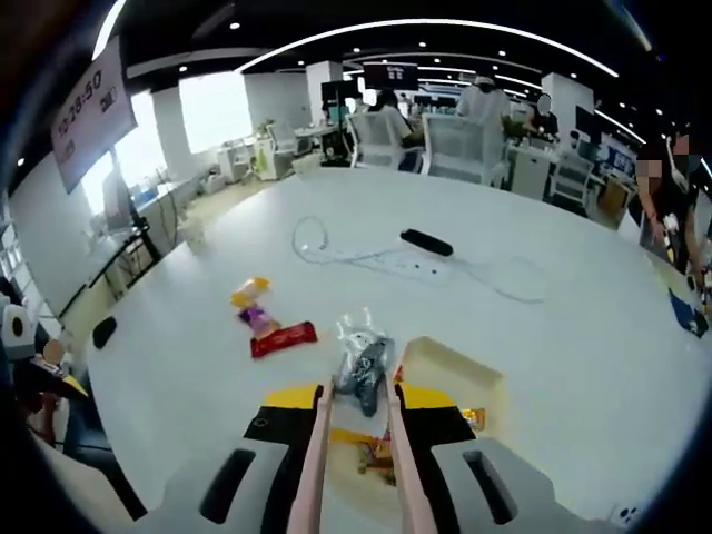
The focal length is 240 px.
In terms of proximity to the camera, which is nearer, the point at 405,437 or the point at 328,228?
the point at 405,437

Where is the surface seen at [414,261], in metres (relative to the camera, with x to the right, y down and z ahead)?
(0.079, -0.019, 0.334)

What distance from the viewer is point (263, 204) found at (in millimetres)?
495

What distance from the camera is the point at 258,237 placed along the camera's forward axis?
40.7 centimetres

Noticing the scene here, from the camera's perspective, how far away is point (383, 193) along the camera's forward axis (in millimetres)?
478

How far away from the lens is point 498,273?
1.007 ft

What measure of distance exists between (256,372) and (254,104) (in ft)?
14.288

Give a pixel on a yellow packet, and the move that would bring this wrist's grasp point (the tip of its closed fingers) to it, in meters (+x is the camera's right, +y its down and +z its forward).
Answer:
[248, 292], offset (-0.170, -0.032, 0.187)

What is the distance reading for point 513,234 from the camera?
1.203 ft

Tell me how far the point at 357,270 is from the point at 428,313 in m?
0.115

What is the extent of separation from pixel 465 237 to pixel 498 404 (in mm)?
267

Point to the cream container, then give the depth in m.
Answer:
[451,373], 0.220 m

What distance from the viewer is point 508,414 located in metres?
0.178

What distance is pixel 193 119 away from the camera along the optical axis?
7.094ft

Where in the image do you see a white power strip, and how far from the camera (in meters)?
(392, 265), 0.334 meters

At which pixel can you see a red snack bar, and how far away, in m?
(283, 338), 0.257 m

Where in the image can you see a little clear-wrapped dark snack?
(363, 358)

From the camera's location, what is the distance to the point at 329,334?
26.7 centimetres

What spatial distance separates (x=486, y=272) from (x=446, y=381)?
0.578 feet

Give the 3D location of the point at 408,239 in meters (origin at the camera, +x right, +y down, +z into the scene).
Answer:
(0.076, -0.055, 0.355)

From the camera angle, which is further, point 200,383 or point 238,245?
point 238,245

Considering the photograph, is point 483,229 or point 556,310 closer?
point 556,310
